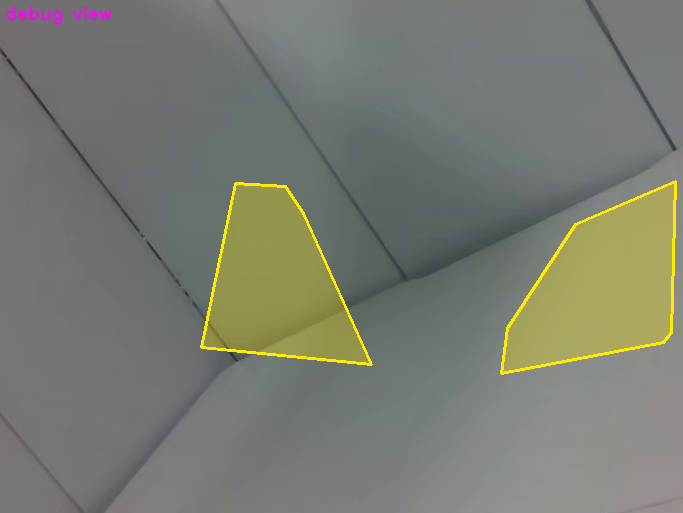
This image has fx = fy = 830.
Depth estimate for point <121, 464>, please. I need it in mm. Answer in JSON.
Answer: {"value_mm": 1210}
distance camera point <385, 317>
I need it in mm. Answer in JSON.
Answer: {"value_mm": 1106}
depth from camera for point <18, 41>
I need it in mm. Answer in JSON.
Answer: {"value_mm": 1251}
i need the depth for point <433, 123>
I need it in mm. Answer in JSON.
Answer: {"value_mm": 1074}
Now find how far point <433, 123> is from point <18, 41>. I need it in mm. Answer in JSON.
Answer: {"value_mm": 645}
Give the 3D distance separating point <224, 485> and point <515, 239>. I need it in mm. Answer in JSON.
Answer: {"value_mm": 469}
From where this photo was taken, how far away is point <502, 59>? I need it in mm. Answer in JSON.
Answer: {"value_mm": 1005}
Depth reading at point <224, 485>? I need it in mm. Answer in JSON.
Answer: {"value_mm": 940}
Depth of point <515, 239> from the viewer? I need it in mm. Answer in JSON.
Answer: {"value_mm": 1067}
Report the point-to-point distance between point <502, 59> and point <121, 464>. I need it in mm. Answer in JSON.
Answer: {"value_mm": 770}
